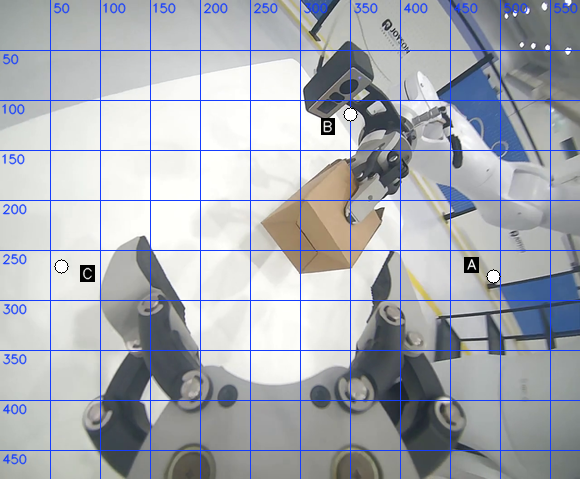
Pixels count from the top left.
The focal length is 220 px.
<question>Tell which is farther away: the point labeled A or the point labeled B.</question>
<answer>The point labeled A</answer>
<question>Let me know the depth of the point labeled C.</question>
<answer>0.19 m</answer>
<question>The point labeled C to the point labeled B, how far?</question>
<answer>2.66 m</answer>
